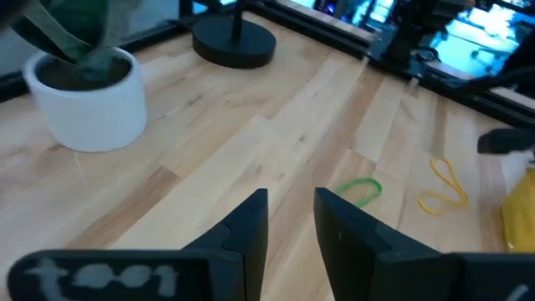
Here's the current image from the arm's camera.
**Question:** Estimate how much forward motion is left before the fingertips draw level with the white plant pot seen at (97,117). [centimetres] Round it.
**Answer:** about 16cm

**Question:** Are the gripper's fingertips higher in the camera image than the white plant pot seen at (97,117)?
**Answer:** nope

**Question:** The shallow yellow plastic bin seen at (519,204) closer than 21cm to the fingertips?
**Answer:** nope

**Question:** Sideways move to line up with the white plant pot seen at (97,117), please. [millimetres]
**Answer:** 176mm to the left

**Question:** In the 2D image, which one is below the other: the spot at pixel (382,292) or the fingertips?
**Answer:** the spot at pixel (382,292)

